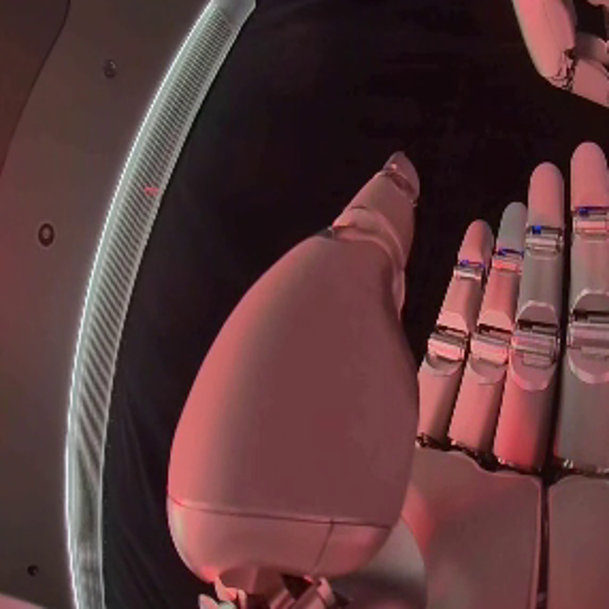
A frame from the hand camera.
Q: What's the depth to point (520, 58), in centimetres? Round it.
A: about 47 centimetres
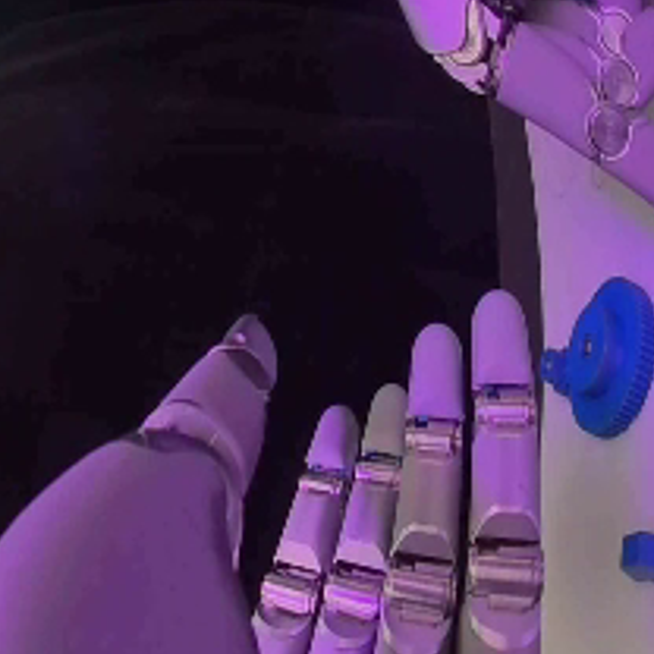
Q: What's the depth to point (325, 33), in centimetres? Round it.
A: about 92 centimetres
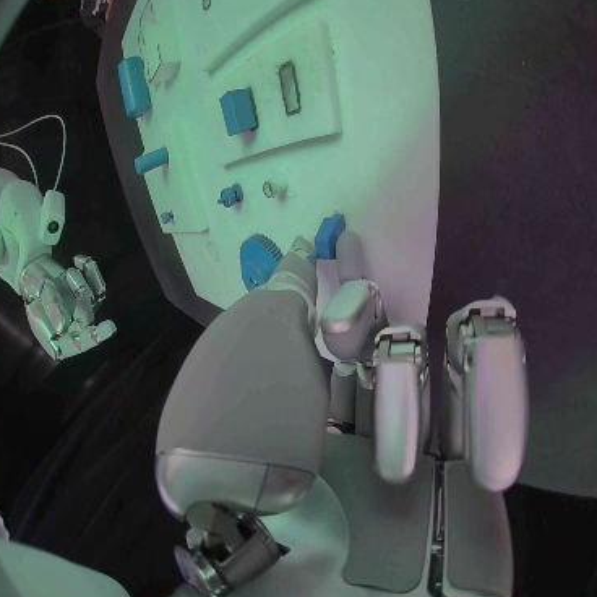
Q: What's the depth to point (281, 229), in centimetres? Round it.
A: about 17 centimetres
